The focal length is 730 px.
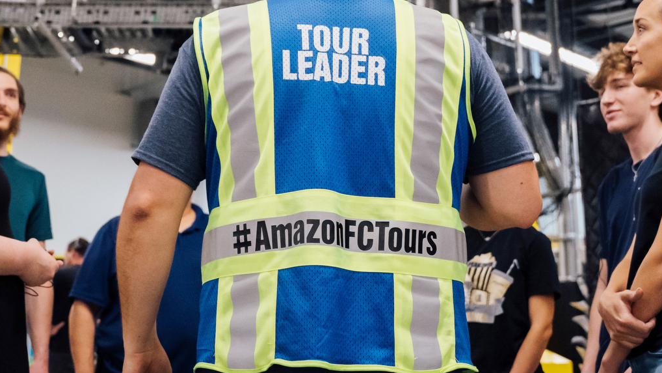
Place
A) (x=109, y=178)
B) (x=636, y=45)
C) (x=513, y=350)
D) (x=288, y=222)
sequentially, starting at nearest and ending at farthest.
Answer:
1. (x=288, y=222)
2. (x=636, y=45)
3. (x=513, y=350)
4. (x=109, y=178)

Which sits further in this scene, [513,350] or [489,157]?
[513,350]

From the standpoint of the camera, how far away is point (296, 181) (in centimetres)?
109

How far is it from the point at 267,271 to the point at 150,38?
191 inches

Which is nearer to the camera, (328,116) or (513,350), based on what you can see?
(328,116)

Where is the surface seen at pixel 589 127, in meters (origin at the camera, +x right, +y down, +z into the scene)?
(1.99, -0.45, 5.68)

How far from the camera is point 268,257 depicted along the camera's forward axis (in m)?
1.07

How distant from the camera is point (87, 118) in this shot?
34.0 feet

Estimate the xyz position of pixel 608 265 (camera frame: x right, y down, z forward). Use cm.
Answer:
(89, 25, 240)

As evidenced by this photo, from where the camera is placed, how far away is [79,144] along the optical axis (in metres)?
10.1

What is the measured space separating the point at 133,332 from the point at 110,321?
135 cm

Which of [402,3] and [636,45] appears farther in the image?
[636,45]

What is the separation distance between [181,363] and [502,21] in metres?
4.93

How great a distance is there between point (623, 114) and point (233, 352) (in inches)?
72.6

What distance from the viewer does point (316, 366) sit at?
1.03m

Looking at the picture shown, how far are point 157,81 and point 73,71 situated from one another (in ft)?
4.22

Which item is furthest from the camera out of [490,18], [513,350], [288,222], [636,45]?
[490,18]

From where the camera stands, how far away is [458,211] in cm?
117

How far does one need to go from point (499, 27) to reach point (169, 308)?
15.9 feet

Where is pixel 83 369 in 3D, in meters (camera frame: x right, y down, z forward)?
(-0.82, 0.60, 2.40)

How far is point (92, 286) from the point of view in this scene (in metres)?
2.47

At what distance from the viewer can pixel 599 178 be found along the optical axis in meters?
5.46

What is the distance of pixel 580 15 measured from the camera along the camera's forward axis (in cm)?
1009
